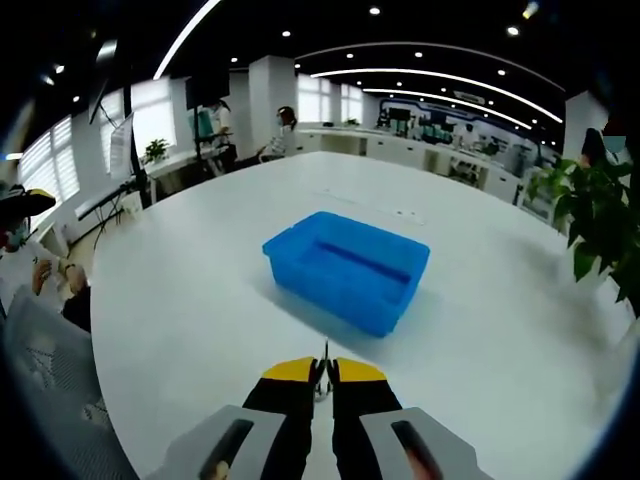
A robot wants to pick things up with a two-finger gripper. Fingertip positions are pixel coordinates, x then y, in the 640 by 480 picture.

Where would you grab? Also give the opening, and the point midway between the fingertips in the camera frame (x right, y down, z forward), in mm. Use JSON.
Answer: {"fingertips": [[396, 280], [430, 291]], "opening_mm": 43, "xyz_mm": [103, 33, 222]}

